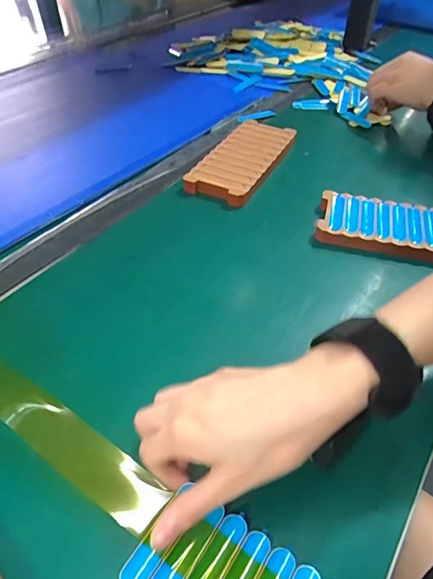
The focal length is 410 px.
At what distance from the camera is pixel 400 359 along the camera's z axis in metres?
0.196

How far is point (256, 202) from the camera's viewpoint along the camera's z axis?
0.460m

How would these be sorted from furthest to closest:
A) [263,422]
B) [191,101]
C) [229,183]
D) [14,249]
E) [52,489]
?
[191,101]
[229,183]
[14,249]
[52,489]
[263,422]

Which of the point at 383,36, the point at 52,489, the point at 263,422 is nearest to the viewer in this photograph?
the point at 263,422

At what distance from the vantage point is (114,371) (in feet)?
0.982

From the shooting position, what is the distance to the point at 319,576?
201 millimetres

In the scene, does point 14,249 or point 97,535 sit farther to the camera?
point 14,249

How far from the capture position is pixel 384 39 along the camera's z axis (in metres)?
0.852

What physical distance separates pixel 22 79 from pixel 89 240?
46.6 centimetres

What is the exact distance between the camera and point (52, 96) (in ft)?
2.329

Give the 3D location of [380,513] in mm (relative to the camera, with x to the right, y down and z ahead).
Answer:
(95, 130, 215)

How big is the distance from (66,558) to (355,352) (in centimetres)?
18.9

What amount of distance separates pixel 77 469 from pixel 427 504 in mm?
419

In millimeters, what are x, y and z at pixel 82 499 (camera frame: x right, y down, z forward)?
(-76, 121, 223)

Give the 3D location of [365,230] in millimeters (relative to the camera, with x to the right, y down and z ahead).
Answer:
(152, -56, 412)

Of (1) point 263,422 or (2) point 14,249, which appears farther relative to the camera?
(2) point 14,249

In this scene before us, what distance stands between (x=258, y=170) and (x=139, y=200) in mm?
143

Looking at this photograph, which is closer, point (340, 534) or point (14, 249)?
point (340, 534)

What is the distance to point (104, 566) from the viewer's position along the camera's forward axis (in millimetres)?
204

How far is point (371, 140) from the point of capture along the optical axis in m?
0.584

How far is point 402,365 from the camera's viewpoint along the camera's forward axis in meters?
0.196

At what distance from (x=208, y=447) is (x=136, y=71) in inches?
29.03

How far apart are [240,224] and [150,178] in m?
0.141
